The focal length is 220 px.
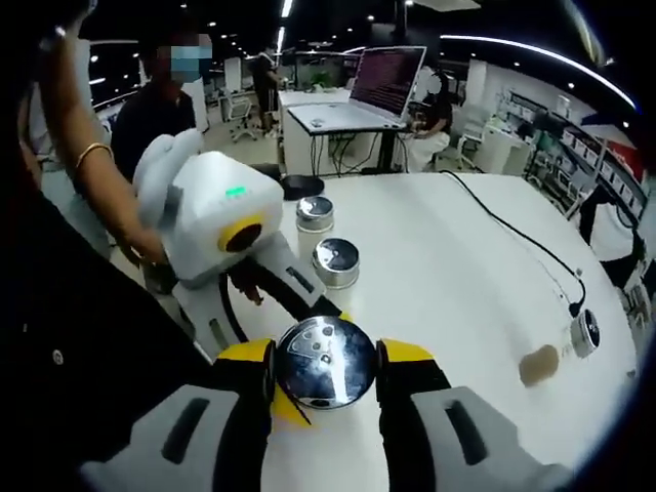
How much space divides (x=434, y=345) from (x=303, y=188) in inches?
14.20

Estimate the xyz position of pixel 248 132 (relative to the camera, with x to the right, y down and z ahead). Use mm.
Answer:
(-1254, -1844, 3022)

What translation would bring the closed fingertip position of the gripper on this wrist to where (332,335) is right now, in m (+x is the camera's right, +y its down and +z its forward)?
(-0.008, -0.010, -0.026)

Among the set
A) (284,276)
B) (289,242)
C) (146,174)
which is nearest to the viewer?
(146,174)

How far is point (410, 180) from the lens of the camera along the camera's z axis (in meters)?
0.50

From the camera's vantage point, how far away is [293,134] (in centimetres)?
177.1

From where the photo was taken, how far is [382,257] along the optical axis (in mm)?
315

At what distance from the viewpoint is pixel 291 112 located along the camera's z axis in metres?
0.59

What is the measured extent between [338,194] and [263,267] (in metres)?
0.32

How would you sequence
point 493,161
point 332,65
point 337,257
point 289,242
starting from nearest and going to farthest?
point 337,257
point 289,242
point 493,161
point 332,65

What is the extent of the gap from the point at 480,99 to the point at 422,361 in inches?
221.77

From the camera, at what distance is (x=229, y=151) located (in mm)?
2720

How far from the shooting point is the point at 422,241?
34.1 cm

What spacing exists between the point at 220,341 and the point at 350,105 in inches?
32.08

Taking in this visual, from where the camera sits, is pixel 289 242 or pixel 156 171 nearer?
pixel 156 171

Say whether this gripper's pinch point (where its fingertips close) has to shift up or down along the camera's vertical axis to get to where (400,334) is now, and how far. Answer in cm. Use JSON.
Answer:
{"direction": "down", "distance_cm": 4.9}

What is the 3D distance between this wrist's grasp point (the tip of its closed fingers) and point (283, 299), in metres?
0.06

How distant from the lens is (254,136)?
2993 millimetres

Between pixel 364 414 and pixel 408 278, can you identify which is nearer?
pixel 364 414

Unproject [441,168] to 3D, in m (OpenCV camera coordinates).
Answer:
(1.451, -0.963, 2.299)

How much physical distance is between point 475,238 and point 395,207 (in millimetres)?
178

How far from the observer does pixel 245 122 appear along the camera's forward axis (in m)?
3.08

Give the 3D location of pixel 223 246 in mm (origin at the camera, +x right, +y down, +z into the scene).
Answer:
(-48, 0, 95)

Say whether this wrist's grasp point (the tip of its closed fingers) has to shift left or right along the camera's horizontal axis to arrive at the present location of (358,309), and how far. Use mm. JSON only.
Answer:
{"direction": "right", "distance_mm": 29}

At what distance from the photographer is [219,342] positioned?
114 millimetres
